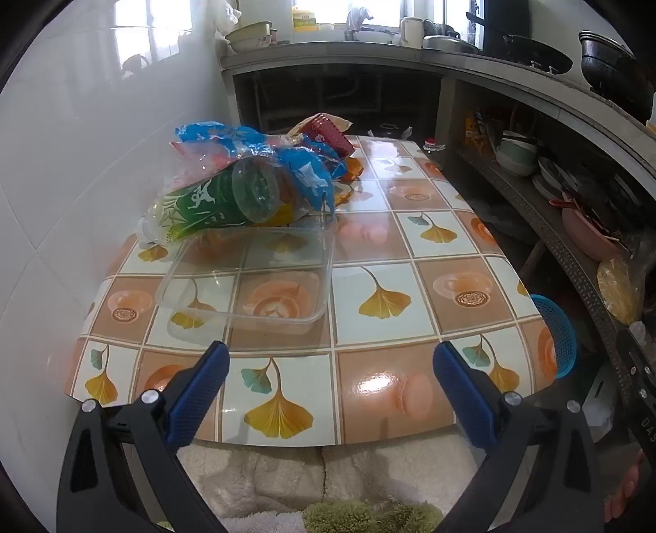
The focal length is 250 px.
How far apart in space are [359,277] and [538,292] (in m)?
0.95

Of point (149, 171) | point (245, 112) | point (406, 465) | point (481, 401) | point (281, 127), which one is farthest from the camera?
point (281, 127)

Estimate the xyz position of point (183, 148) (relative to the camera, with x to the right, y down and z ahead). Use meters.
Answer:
(-0.155, -0.137, 0.212)

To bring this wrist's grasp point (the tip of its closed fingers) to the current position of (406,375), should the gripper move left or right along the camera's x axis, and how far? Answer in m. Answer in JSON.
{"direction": "right", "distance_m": 0.062}

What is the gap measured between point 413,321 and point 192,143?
10.96 inches

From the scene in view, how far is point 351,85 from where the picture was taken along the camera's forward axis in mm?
1091

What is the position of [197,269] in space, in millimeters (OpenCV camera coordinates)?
(-154, -9, 268)

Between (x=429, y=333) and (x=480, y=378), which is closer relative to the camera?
(x=480, y=378)

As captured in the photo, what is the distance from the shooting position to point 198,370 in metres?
0.08

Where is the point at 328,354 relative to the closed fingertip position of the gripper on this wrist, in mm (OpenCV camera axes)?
(0, 28, 68)

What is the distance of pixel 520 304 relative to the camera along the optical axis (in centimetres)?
21.5

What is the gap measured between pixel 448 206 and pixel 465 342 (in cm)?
22.6

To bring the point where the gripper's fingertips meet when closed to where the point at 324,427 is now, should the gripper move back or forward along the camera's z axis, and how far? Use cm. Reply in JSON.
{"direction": "forward", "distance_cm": 2.9}

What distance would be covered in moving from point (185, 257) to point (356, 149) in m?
0.39

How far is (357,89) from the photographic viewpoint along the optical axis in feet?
3.65

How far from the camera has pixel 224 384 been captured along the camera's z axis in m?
0.18

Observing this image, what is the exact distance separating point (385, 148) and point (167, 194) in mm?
435

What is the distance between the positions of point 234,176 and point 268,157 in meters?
0.04

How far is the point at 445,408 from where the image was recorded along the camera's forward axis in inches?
6.36

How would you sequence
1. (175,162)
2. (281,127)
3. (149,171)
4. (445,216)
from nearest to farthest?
1. (445,216)
2. (149,171)
3. (175,162)
4. (281,127)

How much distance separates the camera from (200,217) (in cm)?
22.8

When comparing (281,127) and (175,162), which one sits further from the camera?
(281,127)

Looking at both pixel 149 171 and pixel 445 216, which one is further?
pixel 149 171

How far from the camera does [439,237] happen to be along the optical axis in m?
0.29

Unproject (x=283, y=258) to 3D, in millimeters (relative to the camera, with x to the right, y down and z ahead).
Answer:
(-50, -20, 276)

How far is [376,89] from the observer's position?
1.11 meters

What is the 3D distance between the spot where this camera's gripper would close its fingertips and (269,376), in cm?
8.5
